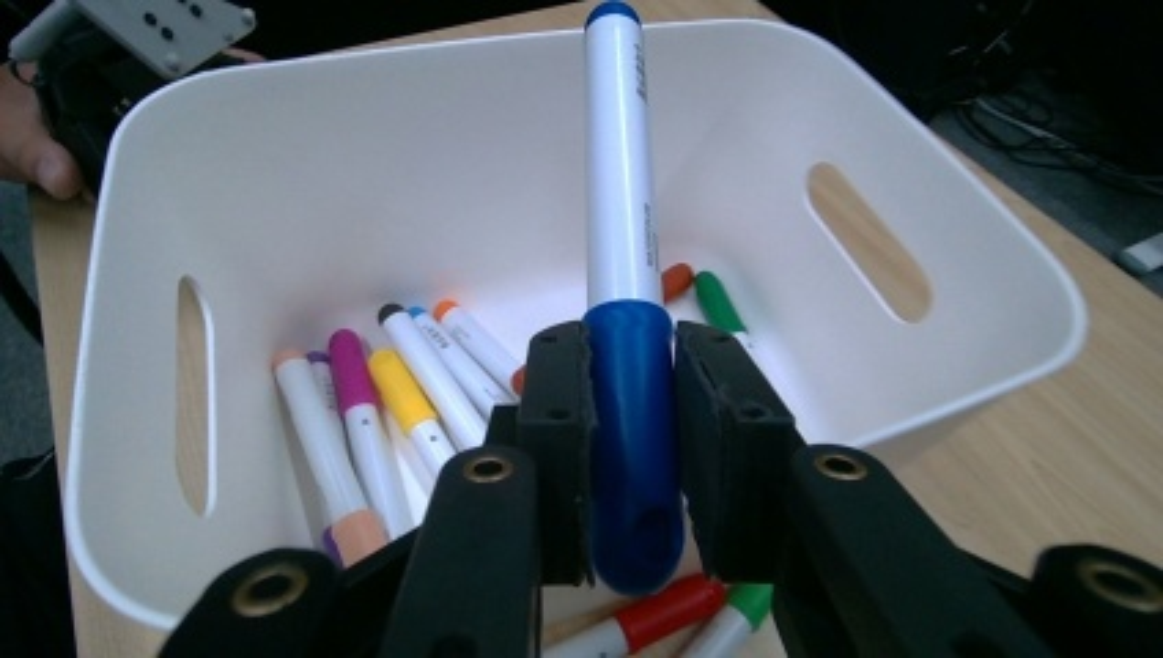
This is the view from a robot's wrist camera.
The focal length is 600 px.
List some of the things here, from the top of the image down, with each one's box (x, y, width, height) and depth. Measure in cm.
1. white plastic bin: [66, 22, 1020, 606], 23.5 cm
2. orange marker: [661, 263, 33, 41], 33.1 cm
3. green marker: [694, 271, 60, 80], 31.9 cm
4. orange marker: [433, 299, 91, 96], 29.8 cm
5. purple marker: [329, 329, 88, 208], 25.5 cm
6. yellow marker: [368, 348, 87, 129], 26.9 cm
7. purple marker: [307, 351, 30, 60], 28.0 cm
8. red marker: [543, 573, 184, 85], 23.1 cm
9. green marker: [683, 584, 91, 74], 23.8 cm

